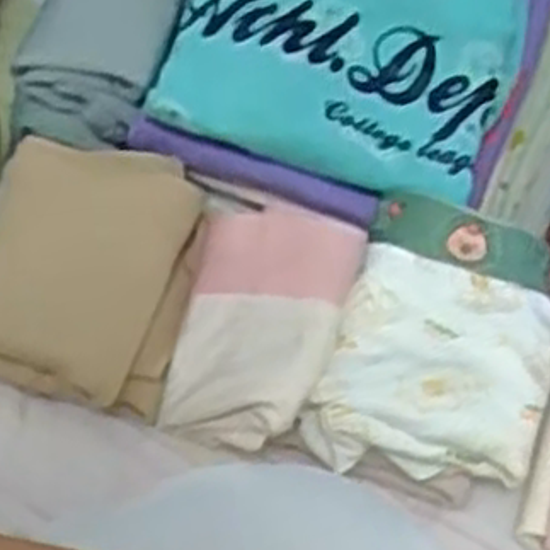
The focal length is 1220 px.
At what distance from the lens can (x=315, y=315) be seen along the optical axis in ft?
1.614

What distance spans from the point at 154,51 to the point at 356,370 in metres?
0.182

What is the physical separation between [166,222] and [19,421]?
0.356 ft

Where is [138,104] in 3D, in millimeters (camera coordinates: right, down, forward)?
(-62, -77, 563)

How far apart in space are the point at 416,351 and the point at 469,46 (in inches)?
6.03

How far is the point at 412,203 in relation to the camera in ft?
1.695

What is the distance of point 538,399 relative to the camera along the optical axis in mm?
478

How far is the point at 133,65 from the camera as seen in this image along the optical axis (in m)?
0.566

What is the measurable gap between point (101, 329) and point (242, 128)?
0.107 metres

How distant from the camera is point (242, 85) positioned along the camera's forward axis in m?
0.545

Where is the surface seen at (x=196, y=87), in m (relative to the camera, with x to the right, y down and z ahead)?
(-0.035, -0.083, 0.551)

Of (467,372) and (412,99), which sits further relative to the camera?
(412,99)

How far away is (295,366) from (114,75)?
0.171 meters

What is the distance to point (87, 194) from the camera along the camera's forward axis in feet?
1.761

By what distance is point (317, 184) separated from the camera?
0.547 meters

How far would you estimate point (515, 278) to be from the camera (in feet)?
1.665

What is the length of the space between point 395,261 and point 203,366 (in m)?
0.092

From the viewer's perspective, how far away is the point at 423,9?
57.0 centimetres

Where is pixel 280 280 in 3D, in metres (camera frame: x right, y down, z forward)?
(0.002, 0.002, 0.499)
